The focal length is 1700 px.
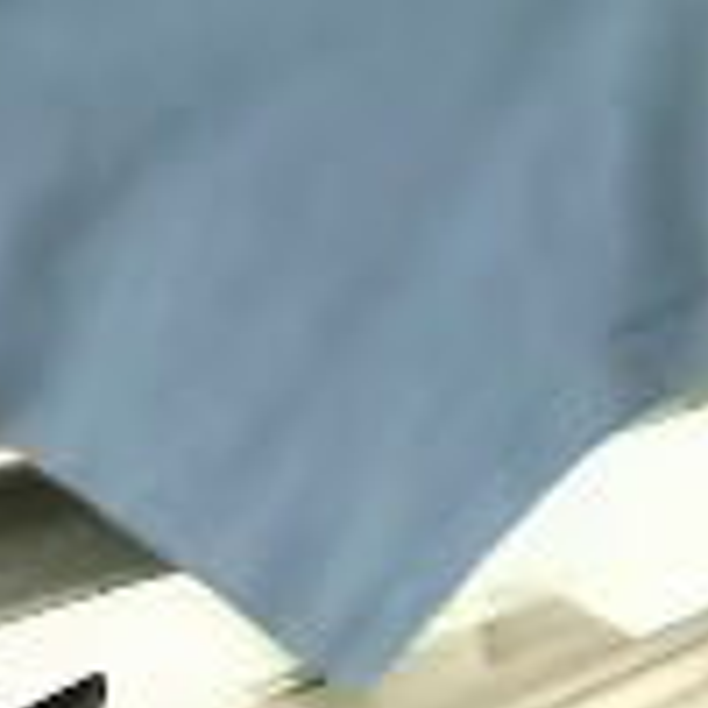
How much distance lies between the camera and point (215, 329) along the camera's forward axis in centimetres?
27.2

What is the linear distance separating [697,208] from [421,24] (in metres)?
0.082

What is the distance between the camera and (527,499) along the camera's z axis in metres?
0.352

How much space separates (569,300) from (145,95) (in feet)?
0.373

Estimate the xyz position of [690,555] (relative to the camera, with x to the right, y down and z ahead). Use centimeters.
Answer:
(8.4, 5.1, 42.2)

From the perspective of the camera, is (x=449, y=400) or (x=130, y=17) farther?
(x=449, y=400)

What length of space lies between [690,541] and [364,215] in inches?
6.79

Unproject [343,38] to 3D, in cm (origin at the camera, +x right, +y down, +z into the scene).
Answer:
(-0.1, -4.7, 25.8)

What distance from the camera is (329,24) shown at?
25.4 centimetres

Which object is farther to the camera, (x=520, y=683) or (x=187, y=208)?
(x=520, y=683)

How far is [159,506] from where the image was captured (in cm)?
28.8

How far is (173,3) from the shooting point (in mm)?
235

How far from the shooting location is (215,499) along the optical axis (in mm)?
294

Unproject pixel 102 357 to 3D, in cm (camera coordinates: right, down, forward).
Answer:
(-3.8, 0.1, 26.0)

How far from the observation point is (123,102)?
23.8 cm

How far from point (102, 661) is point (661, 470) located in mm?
149

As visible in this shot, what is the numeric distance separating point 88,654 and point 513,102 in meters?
0.118

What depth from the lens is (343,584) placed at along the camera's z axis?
327 millimetres

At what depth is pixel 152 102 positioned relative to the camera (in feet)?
0.791

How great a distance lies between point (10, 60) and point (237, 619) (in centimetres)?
12.3

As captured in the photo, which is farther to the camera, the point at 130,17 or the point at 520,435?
the point at 520,435
